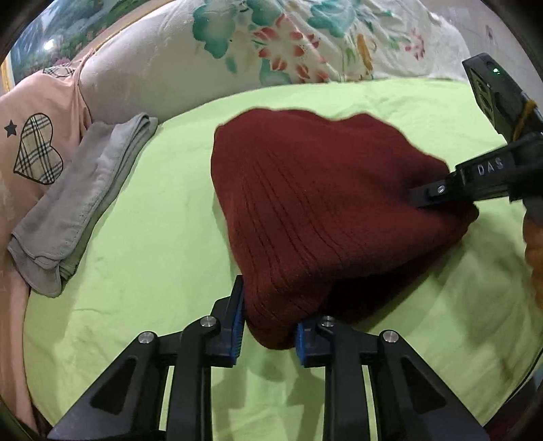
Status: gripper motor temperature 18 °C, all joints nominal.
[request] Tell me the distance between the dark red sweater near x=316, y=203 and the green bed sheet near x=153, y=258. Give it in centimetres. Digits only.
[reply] 19.1
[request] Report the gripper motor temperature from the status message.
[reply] The gripper motor temperature is 18 °C.
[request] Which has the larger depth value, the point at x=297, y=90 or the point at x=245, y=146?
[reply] point at x=297, y=90
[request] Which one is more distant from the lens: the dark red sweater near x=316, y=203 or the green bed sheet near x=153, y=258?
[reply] green bed sheet
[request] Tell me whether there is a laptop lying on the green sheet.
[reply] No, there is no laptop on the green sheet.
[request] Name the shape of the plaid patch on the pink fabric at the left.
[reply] A heart
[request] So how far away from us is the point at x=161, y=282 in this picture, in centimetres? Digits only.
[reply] 18.6
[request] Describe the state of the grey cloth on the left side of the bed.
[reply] Folded
